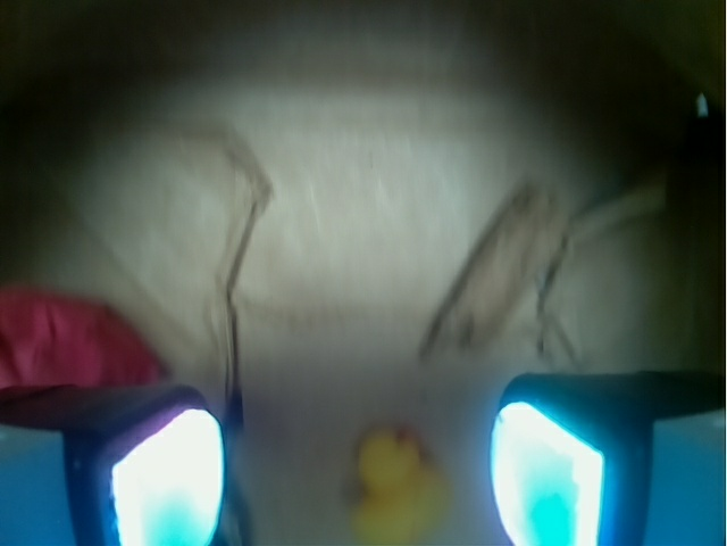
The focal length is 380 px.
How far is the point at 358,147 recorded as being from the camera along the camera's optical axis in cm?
12.1

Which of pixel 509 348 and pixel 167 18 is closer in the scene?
pixel 167 18

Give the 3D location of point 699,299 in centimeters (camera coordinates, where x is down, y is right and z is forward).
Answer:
(0.7, 12.3, 11.9)

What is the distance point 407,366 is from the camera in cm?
12.5

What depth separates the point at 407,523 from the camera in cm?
12.5

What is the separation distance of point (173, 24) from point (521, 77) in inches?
4.25

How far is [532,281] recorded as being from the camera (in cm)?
11.6

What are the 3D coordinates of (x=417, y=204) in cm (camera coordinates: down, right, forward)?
(-2.4, 2.4, 12.3)

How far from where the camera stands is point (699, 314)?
0.392 ft

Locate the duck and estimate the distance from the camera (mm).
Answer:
[393, 481], 125 mm

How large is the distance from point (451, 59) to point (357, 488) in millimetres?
142

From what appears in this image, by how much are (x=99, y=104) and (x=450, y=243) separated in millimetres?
124

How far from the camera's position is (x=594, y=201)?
12.0cm

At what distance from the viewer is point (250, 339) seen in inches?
4.83

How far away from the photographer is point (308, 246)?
0.12m

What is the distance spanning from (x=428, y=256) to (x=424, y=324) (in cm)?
2.3
